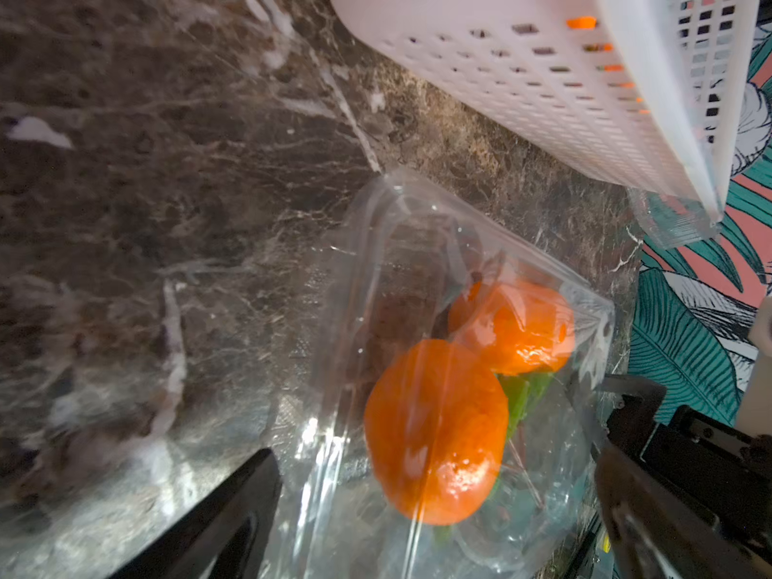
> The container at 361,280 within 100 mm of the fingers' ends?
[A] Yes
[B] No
A
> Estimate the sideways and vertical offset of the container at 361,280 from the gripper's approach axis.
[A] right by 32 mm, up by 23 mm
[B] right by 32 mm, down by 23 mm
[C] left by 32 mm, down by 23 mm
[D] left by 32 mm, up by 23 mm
D
